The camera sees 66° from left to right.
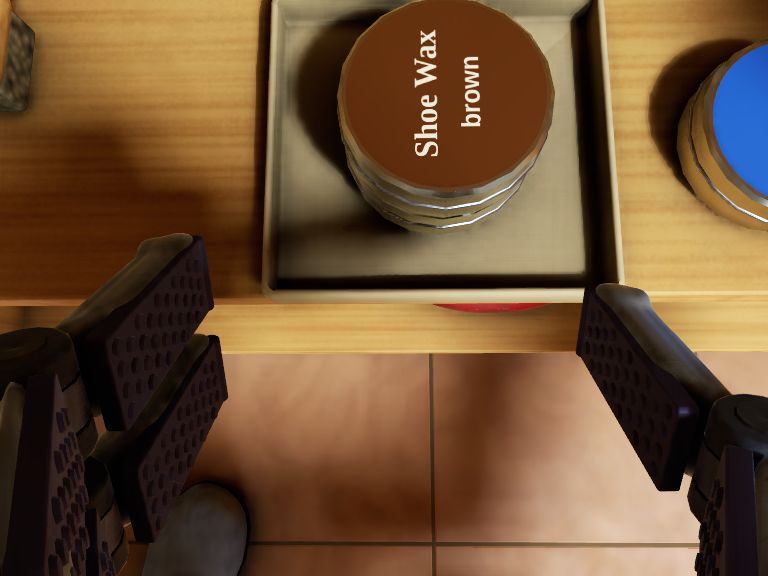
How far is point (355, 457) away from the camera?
2.166ft

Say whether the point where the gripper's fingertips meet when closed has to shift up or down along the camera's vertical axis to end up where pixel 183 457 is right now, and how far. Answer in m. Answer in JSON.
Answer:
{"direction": "down", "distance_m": 0.023}

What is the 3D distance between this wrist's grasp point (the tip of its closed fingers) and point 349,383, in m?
0.552

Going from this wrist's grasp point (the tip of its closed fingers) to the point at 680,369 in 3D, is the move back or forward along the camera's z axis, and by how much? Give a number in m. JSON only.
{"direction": "back", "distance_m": 0.028}

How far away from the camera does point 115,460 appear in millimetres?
108

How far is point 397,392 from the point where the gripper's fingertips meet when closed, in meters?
0.550

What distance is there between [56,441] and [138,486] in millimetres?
35

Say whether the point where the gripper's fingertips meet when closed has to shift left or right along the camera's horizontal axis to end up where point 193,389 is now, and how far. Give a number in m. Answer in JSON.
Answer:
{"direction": "left", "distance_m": 0.044}

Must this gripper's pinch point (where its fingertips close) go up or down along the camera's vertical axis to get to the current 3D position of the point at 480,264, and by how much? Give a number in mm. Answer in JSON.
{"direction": "up", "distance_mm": 22}

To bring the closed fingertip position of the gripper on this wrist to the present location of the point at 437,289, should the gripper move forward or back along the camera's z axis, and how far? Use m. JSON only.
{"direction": "forward", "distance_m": 0.085}

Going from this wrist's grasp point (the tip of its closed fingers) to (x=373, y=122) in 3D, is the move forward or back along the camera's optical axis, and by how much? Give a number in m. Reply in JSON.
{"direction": "forward", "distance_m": 0.060}

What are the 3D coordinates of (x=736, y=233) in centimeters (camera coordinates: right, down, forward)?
(14.1, -2.2, 23.6)

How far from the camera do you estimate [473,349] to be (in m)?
0.559

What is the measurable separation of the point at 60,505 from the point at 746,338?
2.026ft

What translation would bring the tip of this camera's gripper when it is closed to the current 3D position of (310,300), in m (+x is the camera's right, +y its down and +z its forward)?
(-0.031, -0.008, 0.095)

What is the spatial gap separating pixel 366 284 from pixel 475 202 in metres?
0.059

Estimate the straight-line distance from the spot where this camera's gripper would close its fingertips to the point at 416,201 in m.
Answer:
0.077

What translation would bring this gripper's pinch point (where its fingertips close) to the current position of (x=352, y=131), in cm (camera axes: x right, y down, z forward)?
(-1.3, -6.4, 6.0)

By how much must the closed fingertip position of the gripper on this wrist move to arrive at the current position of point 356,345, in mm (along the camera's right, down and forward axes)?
(-29, 42, 430)

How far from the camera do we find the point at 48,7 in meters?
0.262
